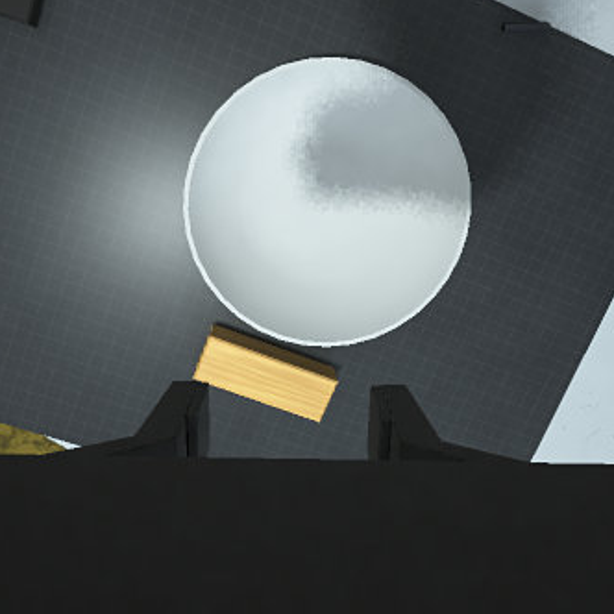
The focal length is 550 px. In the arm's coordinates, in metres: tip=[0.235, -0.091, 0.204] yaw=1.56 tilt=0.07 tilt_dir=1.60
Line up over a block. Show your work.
Block: at (265, 372)
Going straight down, the gripper lands at: (268, 226)
Error right in the image: about -0.001 m
Error up in the image: about -0.103 m
Image right, in the arm's axes = (cos(yaw), sin(yaw)) = (cos(1.56), sin(1.56)) = (0.011, 1.000)
Image up, in the arm's axes = (-sin(yaw), cos(yaw)) = (-1.000, 0.011)
Move = error right * image right + error up * image up = -0.001 * (0.011, 1.000) + (-0.103) * (-1.000, 0.011) = (0.103, -0.002) m
Target = tip + move = (0.235, -0.091) + (0.103, -0.002) = (0.338, -0.093) m
Length of the move = sqrt(0.103^2 + (-0.002)^2) = 0.103 m
Lined up before the move (within 0.02 m)? 0.103 >= 0.02, so no
